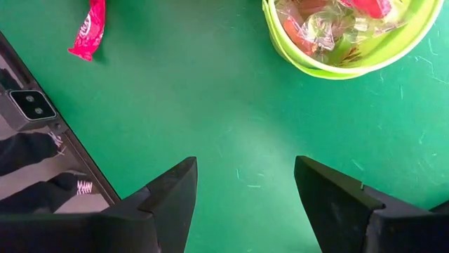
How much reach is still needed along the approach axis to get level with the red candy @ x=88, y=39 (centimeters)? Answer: About 21.5 centimeters, forward only.
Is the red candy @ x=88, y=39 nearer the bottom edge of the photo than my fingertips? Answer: No.
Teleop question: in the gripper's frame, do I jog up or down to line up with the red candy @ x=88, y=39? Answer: You'd move up.
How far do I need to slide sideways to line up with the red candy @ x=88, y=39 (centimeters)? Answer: Something like 19.1 centimeters left.
